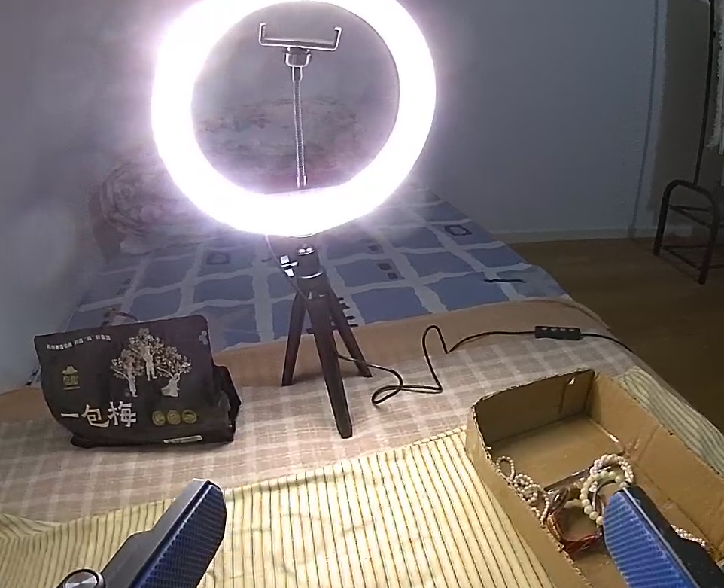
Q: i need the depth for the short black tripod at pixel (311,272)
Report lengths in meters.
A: ~0.48 m
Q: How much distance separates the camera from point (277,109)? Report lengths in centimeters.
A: ~40 cm
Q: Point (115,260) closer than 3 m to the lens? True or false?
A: true
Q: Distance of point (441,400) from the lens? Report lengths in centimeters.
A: ~53 cm
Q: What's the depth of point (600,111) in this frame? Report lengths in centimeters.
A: ~176 cm
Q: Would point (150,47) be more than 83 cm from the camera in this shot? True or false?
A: true
